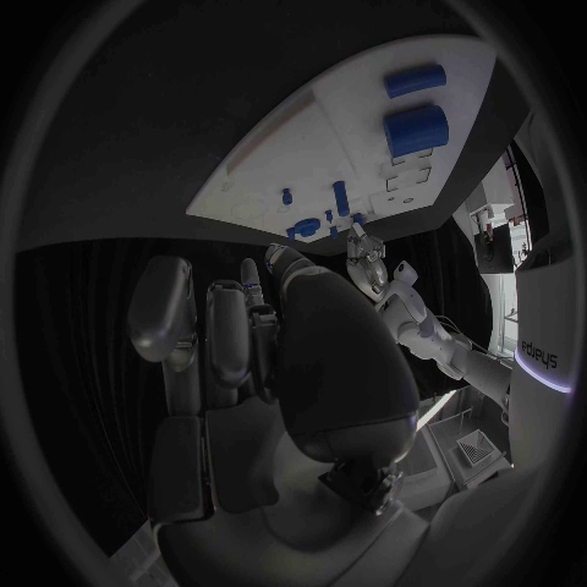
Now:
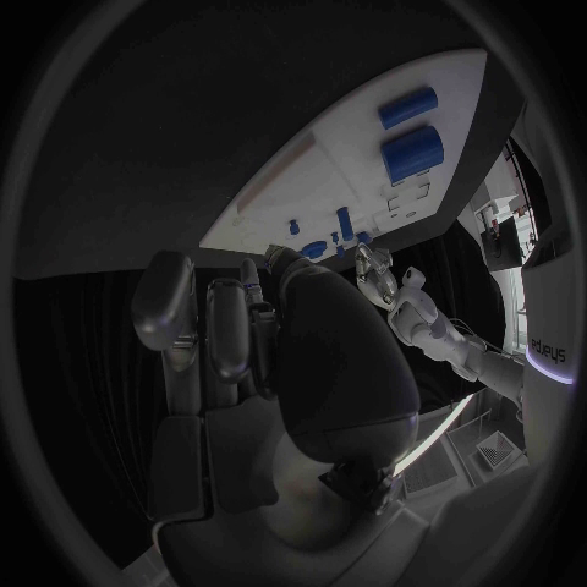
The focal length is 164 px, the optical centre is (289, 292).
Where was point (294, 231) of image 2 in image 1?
[286, 201]
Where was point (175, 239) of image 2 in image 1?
[161, 204]
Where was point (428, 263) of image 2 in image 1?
[420, 253]
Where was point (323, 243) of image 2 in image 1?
[316, 221]
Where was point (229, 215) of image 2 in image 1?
[218, 178]
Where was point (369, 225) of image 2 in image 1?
[365, 207]
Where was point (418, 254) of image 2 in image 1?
[411, 244]
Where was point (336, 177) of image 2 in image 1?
[335, 145]
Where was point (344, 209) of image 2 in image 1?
[340, 183]
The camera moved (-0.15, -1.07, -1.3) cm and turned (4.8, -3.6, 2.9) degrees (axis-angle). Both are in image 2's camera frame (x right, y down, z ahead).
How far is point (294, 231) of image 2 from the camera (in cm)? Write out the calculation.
Same point in image 1: (286, 201)
Lens distortion: too large to triangulate
Depth ≈ 22.1 cm
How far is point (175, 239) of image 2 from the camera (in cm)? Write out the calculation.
Same point in image 1: (161, 204)
Lens distortion: too large to triangulate
Depth ≈ 21.2 cm
